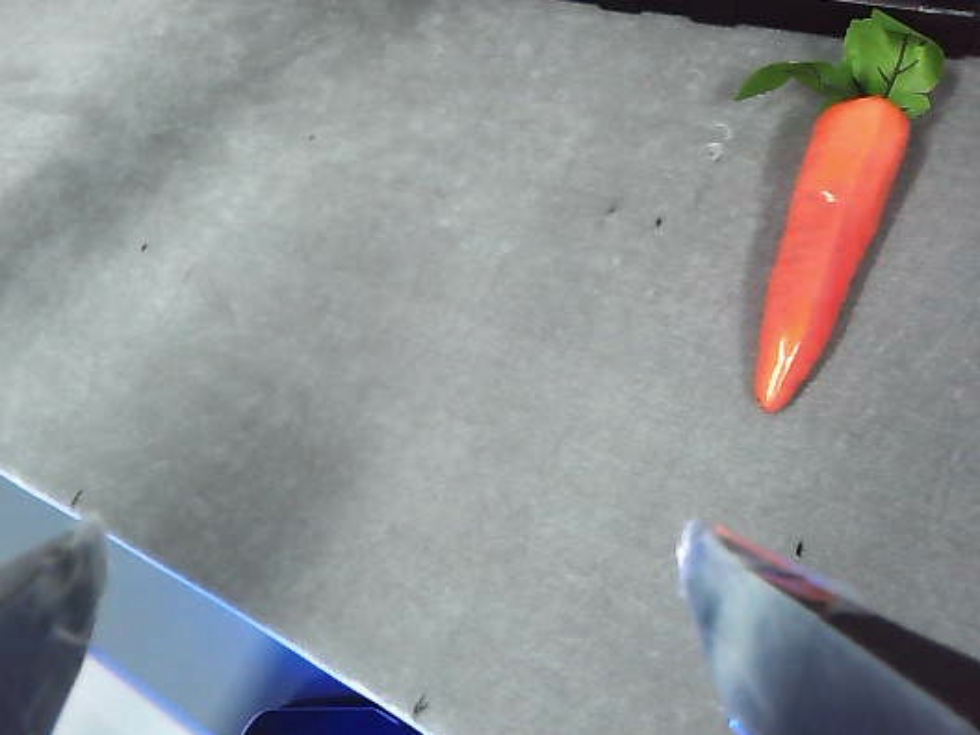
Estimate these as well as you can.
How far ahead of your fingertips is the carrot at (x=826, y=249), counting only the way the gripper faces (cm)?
~22cm

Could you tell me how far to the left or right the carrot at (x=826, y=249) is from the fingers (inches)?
7in right

